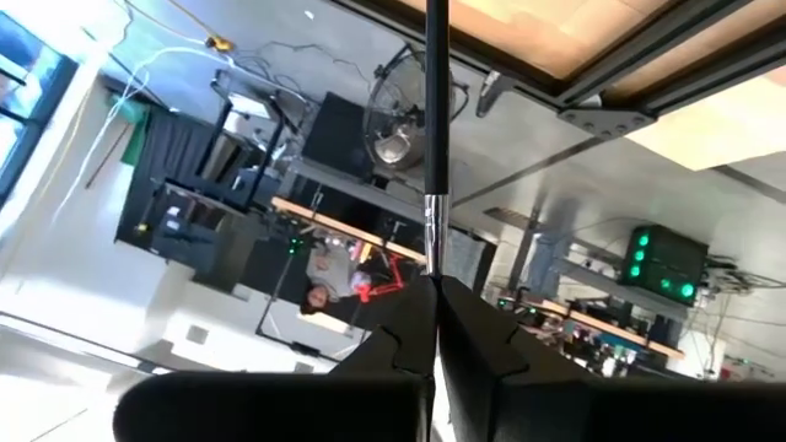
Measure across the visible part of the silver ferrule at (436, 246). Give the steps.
Actual size ~ 2.1 cm
Endpoints: (436, 195), (436, 275)
Size in the image = 275 - 195 = 80 px
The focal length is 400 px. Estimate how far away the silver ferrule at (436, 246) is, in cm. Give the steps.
Distance = focal length * actual size / size in the image = 400 * 2.1 / 80 = 10.5 cm
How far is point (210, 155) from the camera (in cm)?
345.3
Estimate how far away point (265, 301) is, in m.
4.449
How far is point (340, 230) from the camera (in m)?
2.962
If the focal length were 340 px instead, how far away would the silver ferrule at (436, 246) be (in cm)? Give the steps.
Distance = focal length * actual size / size in the image = 340 * 2.1 / 80 = 8.9 cm
